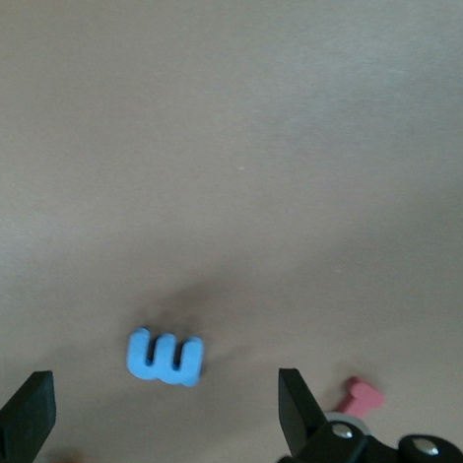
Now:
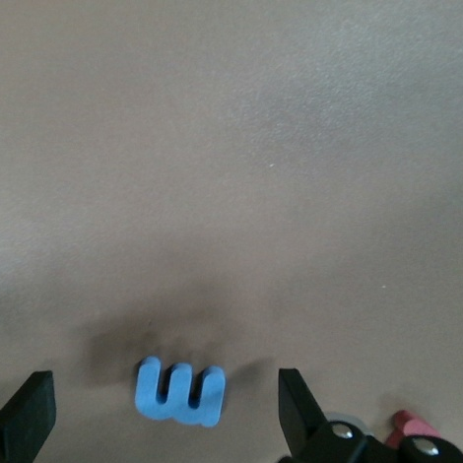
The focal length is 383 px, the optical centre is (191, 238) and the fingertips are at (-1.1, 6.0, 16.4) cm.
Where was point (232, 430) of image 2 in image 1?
[209, 390]
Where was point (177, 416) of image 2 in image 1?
[162, 376]
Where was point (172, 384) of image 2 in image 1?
[158, 351]
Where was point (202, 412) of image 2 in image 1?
[183, 374]
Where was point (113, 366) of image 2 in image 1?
[109, 335]
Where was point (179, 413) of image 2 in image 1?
[164, 374]
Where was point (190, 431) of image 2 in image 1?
[173, 390]
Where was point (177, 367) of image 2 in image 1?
[162, 336]
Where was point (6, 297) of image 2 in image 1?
[21, 277]
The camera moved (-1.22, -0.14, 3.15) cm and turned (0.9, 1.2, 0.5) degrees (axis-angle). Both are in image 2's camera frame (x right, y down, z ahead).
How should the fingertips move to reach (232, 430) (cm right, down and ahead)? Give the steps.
Match in image 1: (209, 390)
Lens distortion: small
Without the rotation = (209, 390) rotated by (-0.9, -1.2, -0.5) degrees = (202, 397)
Shift in y = 397 - 430 = -33 px
Pixels from centre = 397 - 238 = 159 px
Depth = (focal length × move down - pixels from centre × move ahead) / shift = (383 × (-0.14) - 159 × 3.15) / (-33) = (-53.62 - 500.85) / (-33) = -554.47 / (-33) = 16.8 cm
Right of the camera ≈ 1.8 cm
Down from the camera ≈ 8.6 cm
From the fingertips = (right, down, depth) - fingertips = (1.8, 8.6, 16.8) - (-1.1, 6.0, 16.4) = (2.9, 2.6, 0.4) cm
Would the fingertips close on that exact spot? no
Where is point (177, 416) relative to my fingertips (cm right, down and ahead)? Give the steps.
Match in image 1: (162, 376)
Lens distortion: small
Without the rotation = (162, 376) rotated by (-0.9, -1.2, -0.5) degrees = (155, 383)
Shift in y = 383 - 416 = -33 px
Pixels from centre = 383 - 238 = 145 px
Depth = (focal length × move down - pixels from centre × move ahead) / shift = (383 × (-0.14) - 145 × 3.15) / (-33) = (-53.62 - 456.75) / (-33) = -510.37 / (-33) = 15.5 cm
Right of the camera = (x - centre x) × depth / focal length = (177 - 191) × 15.5 / 383 = -0.6 cm
Down from the camera = (y - centre y) × depth / focal length = (416 - 238) × 15.5 / 383 = 7.2 cm
From the fingertips = (right, down, depth) - fingertips = (-0.6, 7.2, 15.5) - (-1.1, 6.0, 16.4) = (0.5, 1.2, -0.9) cm
Would the fingertips close on that exact spot? maybe
